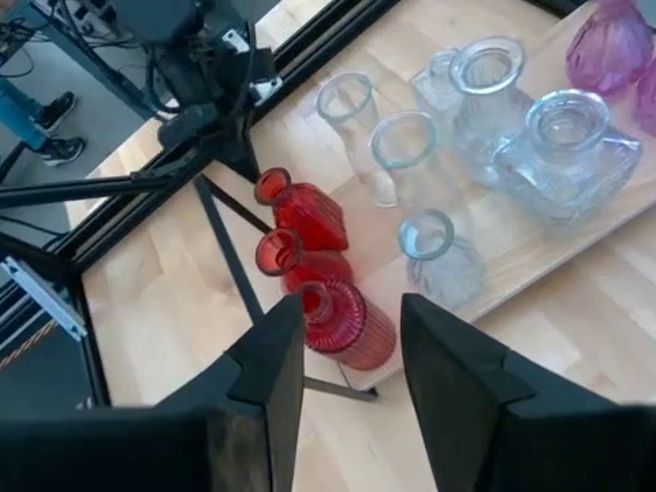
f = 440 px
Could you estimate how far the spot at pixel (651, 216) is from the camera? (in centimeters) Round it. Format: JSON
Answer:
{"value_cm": 40}
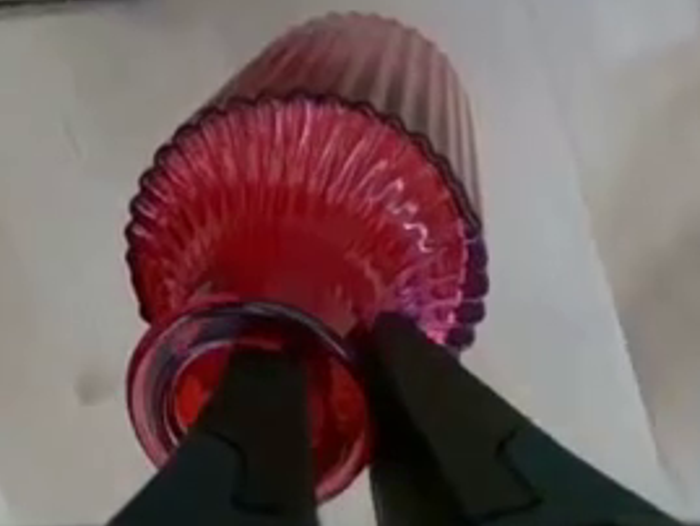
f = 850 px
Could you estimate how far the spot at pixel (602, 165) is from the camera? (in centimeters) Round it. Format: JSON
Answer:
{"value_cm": 28}
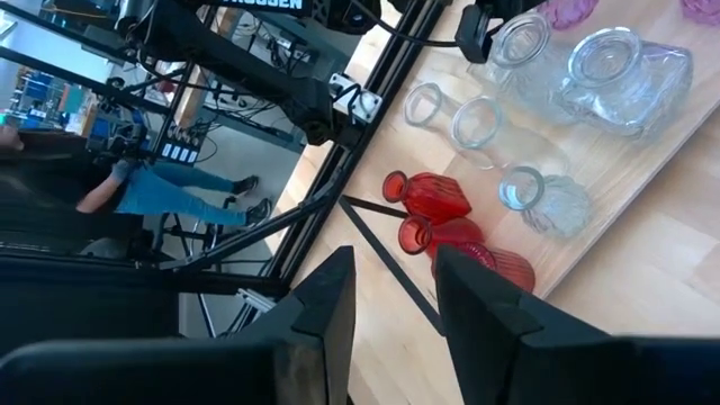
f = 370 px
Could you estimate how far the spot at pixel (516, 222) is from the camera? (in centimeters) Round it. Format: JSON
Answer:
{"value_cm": 41}
